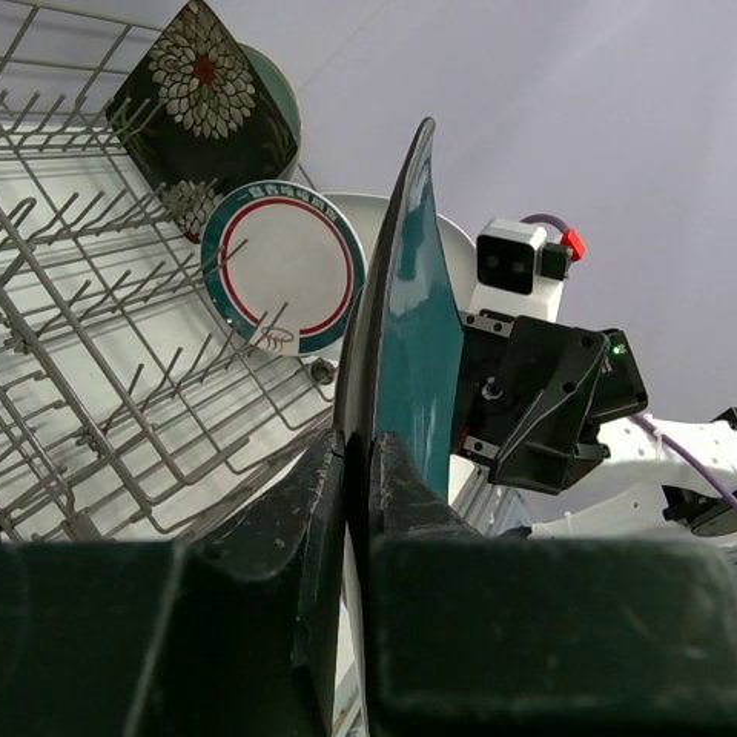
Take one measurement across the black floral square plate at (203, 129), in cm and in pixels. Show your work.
Physical span: about 17.7 cm
Opposite edges: (146, 55), (246, 183)
Span in the image = sqrt((246 - 146)^2 + (183 - 55)^2) = 162 px
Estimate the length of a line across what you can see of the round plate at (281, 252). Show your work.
Physical span: about 19.2 cm
Opposite edges: (250, 341), (309, 191)
Span in the image = sqrt((309 - 250)^2 + (341 - 191)^2) = 161 px
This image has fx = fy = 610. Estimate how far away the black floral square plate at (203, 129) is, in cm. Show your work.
Depth = focal length * physical span / span in the image = 610 * 17.7 / 162 = 66.6 cm
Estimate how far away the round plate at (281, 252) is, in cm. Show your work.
Depth = focal length * physical span / span in the image = 610 * 19.2 / 161 = 72.7 cm
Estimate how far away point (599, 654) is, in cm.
2.9
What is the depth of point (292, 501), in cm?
9.5
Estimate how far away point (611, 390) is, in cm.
43.2
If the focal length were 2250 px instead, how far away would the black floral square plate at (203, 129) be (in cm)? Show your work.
Depth = focal length * physical span / span in the image = 2250 * 17.7 / 162 = 245.8 cm
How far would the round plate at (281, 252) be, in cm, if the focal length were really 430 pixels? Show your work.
Depth = focal length * physical span / span in the image = 430 * 19.2 / 161 = 51.3 cm
